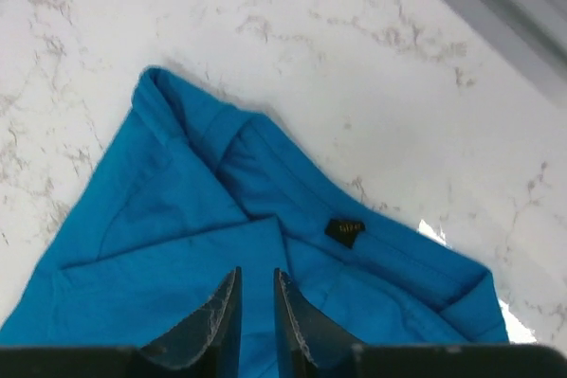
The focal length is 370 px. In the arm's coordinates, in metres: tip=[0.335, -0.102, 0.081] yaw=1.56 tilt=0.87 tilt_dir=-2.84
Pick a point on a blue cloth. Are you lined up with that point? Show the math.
Blue cloth: pixel (201, 189)
Going straight down, the gripper lands at: (295, 260)
Gap right in the image ~ -0.058 m
Gap up in the image ~ 0.040 m
Image right, in the arm's axes = (cos(yaw), sin(yaw)) = (cos(1.56), sin(1.56)) = (0.011, 1.000)
Image up, in the arm's axes = (-sin(yaw), cos(yaw)) = (-1.000, 0.011)
Move = gap right * image right + gap up * image up = -0.058 * (0.011, 1.000) + 0.040 * (-1.000, 0.011) = (-0.041, -0.058) m
New position = tip + move = (0.335, -0.102) + (-0.041, -0.058) = (0.294, -0.160) m
Distance to move = sqrt((-0.041)**2 + (-0.058)**2) = 0.071 m
Lined up (within 0.02 m)? 0.071 >= 0.02, so no
